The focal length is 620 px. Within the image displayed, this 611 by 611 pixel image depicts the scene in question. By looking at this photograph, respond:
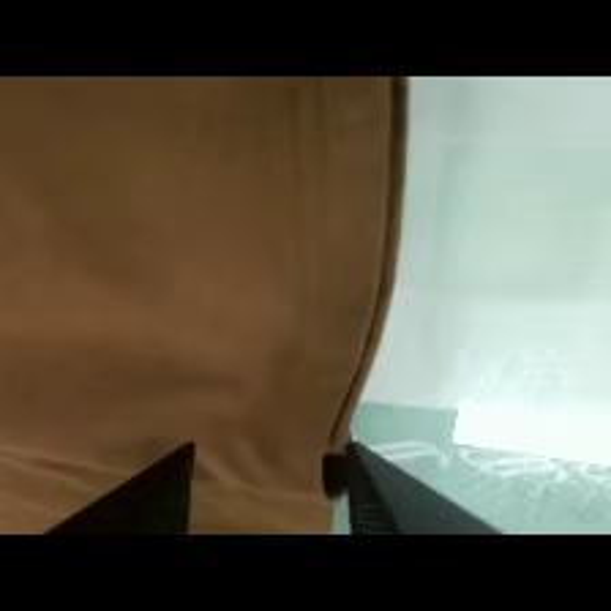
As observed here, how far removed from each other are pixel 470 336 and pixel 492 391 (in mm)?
23

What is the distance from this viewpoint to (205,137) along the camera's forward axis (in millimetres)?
177

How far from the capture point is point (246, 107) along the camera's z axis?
0.171 m

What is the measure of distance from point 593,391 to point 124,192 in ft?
0.521

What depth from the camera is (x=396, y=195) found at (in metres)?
0.176

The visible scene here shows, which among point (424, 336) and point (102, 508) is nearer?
point (102, 508)

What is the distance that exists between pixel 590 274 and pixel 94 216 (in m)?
0.149

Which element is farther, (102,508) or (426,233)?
(426,233)

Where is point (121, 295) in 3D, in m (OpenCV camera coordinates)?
(-0.047, -0.014, 0.206)

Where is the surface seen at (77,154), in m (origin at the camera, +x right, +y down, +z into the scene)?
(-0.056, -0.056, 0.187)

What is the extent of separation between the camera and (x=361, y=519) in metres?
0.178

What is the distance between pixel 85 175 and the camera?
0.625 ft

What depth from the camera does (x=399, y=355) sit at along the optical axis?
0.668ft

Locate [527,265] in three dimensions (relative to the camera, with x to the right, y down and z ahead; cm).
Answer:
(7.5, -2.1, 17.9)

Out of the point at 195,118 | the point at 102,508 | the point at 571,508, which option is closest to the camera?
the point at 102,508

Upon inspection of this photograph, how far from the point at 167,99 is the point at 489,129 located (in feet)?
0.283

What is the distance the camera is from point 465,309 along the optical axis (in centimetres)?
19.0

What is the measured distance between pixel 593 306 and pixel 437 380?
51 millimetres

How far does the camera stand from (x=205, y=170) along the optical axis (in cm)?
18.2

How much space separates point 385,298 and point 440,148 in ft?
0.157

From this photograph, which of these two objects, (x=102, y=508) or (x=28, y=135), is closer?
(x=102, y=508)

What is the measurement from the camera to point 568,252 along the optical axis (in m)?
0.175

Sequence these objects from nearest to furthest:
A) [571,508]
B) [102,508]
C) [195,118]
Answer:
[102,508] < [195,118] < [571,508]
